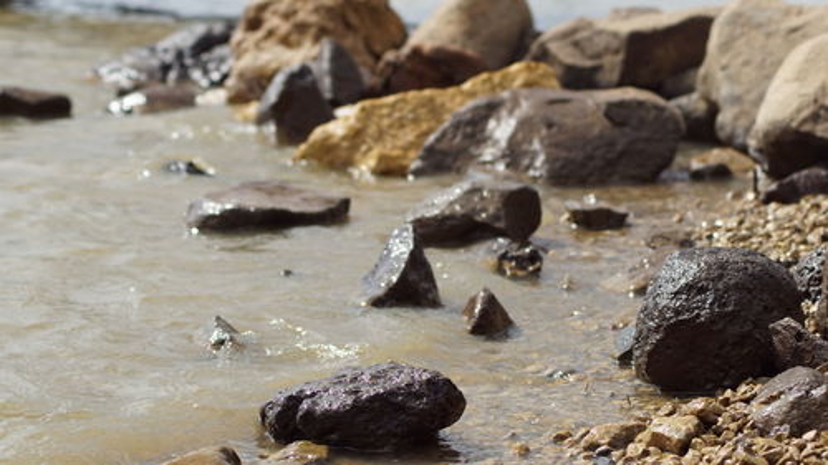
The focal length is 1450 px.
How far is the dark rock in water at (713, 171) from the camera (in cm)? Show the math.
Opposite edges: (688, 173), (731, 170)
Actual size ≈ 25.9 cm
Size in pixels = √((731 - 688)² + (173 - 170)²) = 43 px
Depth = focal length × actual size / size in pixels = 1450 × 25.9 / 43 = 873.4 cm
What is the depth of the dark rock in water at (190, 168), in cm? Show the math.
Opposite edges: (161, 167), (213, 173)
Actual size ≈ 31.1 cm
Size in pixels = √((213 - 161)² + (173 - 167)²) = 52 px
Depth = focal length × actual size / size in pixels = 1450 × 31.1 / 52 = 867.2 cm
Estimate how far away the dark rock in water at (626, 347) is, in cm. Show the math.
Opposite edges: (626, 325), (621, 365)
Actual size ≈ 14.0 cm
Size in pixels = √((626 - 621)² + (365 - 325)²) = 40 px
Depth = focal length × actual size / size in pixels = 1450 × 14.0 / 40 = 507.5 cm
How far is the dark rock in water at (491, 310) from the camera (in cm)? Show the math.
Opposite edges: (473, 294), (504, 336)
Actual size ≈ 19.3 cm
Size in pixels = √((504 - 473)² + (336 - 294)²) = 52 px
Depth = focal length × actual size / size in pixels = 1450 × 19.3 / 52 = 538.2 cm
